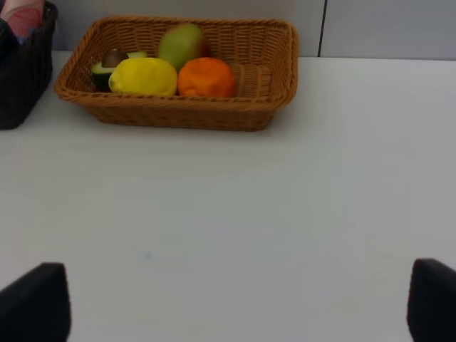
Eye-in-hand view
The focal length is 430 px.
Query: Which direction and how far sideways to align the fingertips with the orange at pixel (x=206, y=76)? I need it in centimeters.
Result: Roughly 2.7 cm to the left for the orange at pixel (x=206, y=76).
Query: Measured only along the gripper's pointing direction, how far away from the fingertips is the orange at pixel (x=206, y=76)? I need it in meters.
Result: About 0.439 m.
